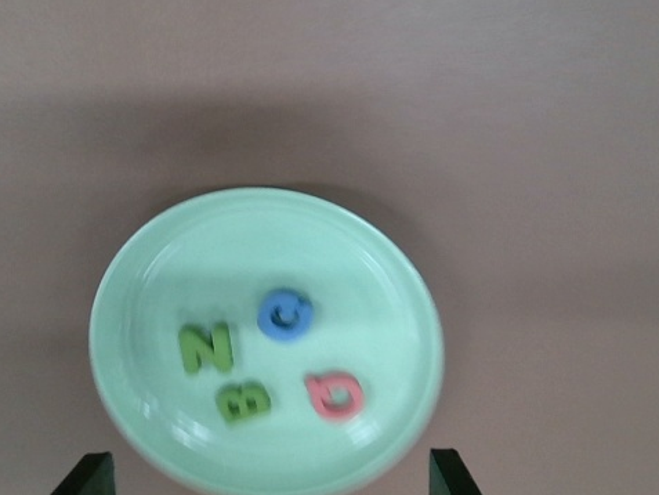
estimated 3D distance, the spot at pixel [460, 479] to the spot at pixel [528, 201] = 0.201 meters
estimated 3D distance, the spot at pixel [89, 93] to the spot at pixel [510, 155] = 0.226 meters
estimated 3D distance, the spot at pixel [191, 343] to the spot at pixel [652, 213] = 0.269 meters
the spot at pixel [89, 93] distance to camera = 0.280 meters
